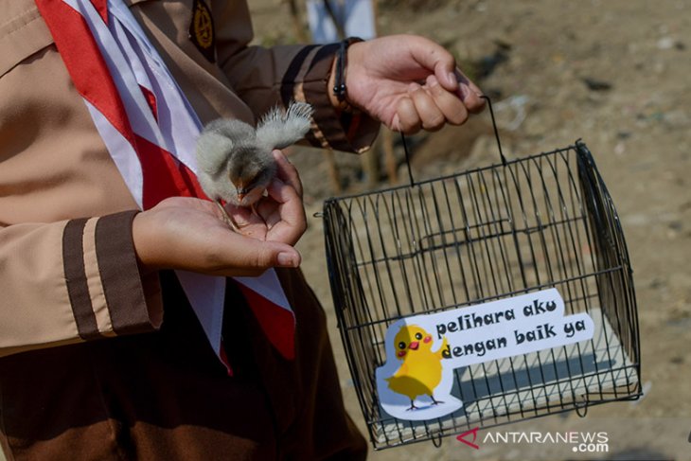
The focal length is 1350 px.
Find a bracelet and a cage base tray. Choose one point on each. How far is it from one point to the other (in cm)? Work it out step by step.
Bracelet: pixel (342, 68), depth ≈ 115.0 cm
Cage base tray: pixel (525, 388), depth ≈ 113.6 cm
Offset in the image plane ≈ 31.1 cm
Depth offset = 115.0 - 113.6 = 1.4 cm
Total distance = √(offset in the image plane² + depth offset²) = √(31.1² + 1.4²) = 31.1 cm
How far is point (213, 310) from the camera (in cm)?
100.2
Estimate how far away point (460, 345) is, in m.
1.067
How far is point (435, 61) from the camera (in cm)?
110.1
